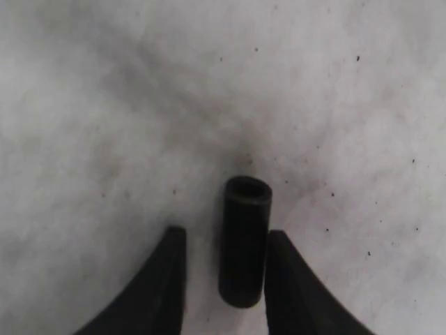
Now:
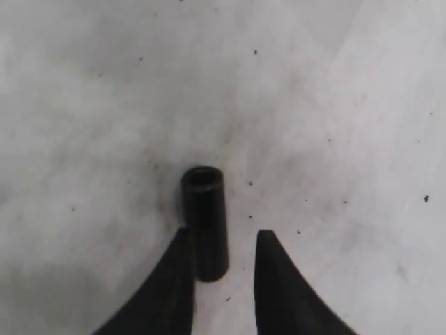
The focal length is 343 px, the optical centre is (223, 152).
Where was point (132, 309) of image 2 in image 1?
on the gripper
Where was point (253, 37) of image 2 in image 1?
[363, 41]
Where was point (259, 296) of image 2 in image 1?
on the gripper
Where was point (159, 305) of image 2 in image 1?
on the gripper
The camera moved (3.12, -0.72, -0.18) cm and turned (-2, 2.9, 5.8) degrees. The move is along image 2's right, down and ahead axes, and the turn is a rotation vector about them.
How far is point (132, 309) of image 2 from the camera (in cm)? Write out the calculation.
In image 1: it moves with the camera, so can't triangulate
Estimated depth ≈ 7.7 cm
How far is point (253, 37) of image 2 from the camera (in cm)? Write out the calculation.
In image 1: (363, 41)
Lens distortion: small
Corrected for the turn = (363, 41) rotated by (2, -2.9, -5.8) degrees = (332, 17)
Shift in x = 332 - 253 = 79 px
Pixels from centre = 332 - 223 = 109 px
Depth = (focal length · move right - pixels from centre · move ahead) / shift = (343 · 3.12 - 109 · (-0.18)) / 79 = (1070.16 - (-19.62)) / 79 = 1089.78 / 79 = 13.8 cm
